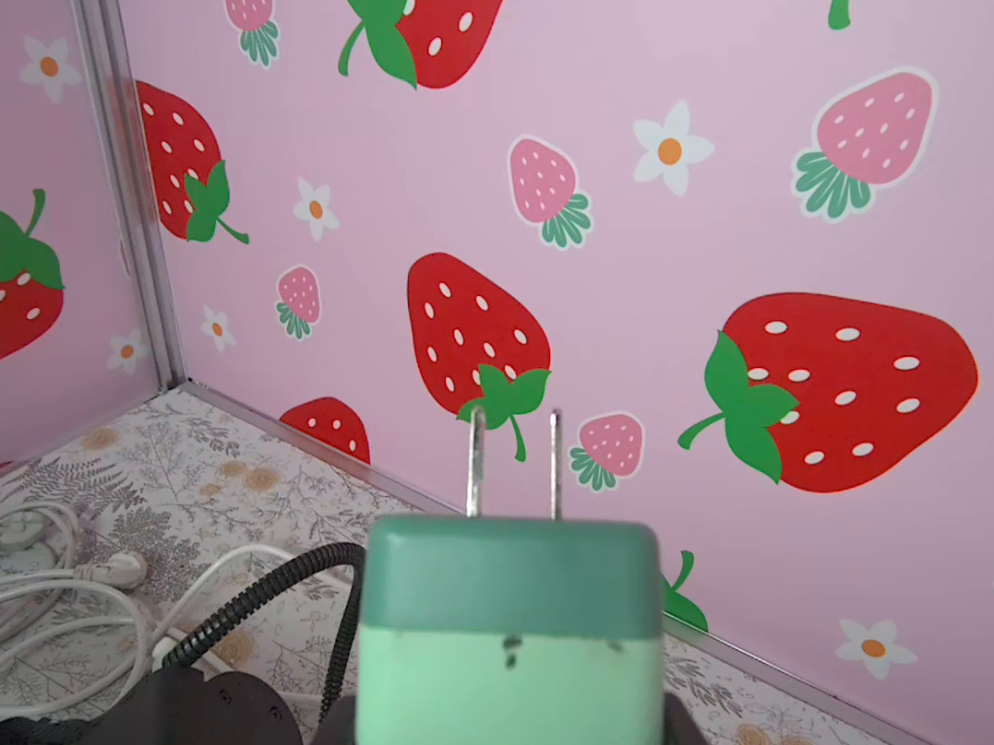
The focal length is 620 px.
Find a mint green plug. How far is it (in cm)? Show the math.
Location: (510, 615)
Endpoints: (356, 722), (661, 732)
Size in pixels = sqrt((661 - 356)^2 + (732 - 722)^2) = 305 px
Real size ≈ 3.8 cm
Depth = focal length * real size / size in pixels = 620 * 3.8 / 305 = 7.7 cm
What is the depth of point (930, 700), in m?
0.550
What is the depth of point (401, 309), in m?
0.679
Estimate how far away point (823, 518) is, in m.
0.538
